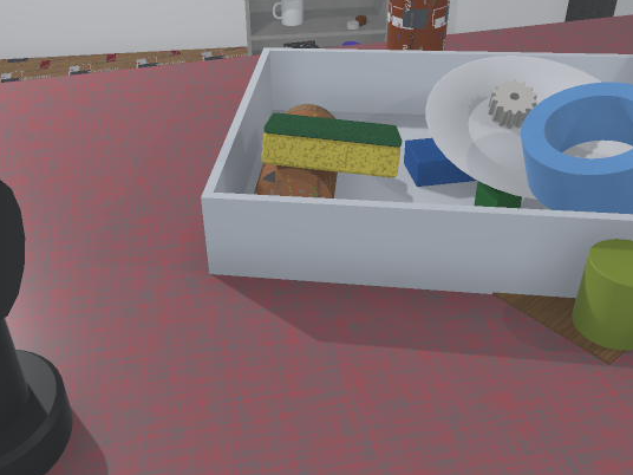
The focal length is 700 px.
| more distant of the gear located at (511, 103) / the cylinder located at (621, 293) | gear |
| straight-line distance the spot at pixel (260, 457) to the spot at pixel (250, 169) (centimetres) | 32.5 |
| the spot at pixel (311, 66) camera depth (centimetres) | 76.2 |
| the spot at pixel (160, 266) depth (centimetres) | 57.6 |
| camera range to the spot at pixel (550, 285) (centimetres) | 54.0 |
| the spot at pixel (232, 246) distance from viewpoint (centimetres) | 54.9 |
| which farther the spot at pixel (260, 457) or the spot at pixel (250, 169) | spot at pixel (250, 169) |
